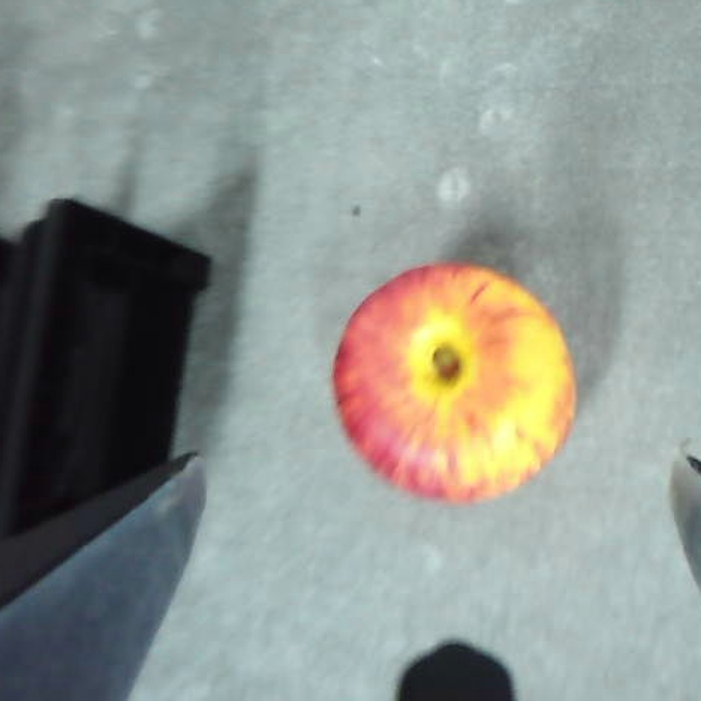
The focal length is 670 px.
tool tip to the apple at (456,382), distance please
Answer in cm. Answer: 4.6
